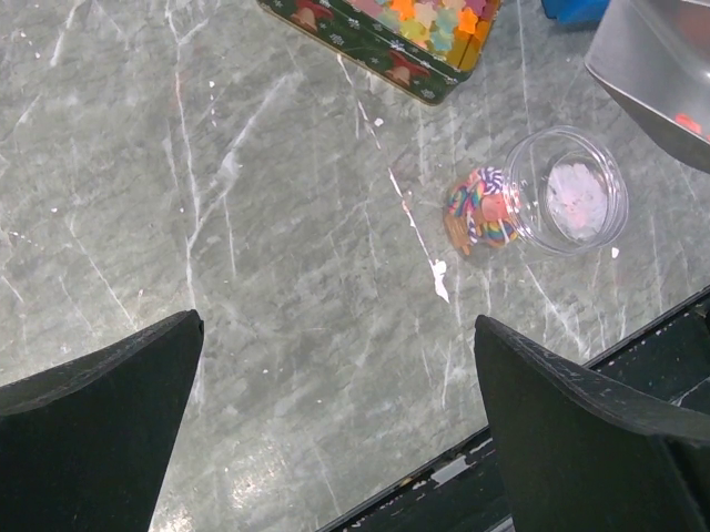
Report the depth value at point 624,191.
Somewhere near 0.437m.
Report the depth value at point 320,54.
Somewhere near 0.372m.
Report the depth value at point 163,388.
Somewhere near 0.121m.
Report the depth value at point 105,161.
Somewhere near 0.321m.
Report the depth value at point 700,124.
Somewhere near 0.256m.
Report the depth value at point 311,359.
Somewhere near 0.345m.
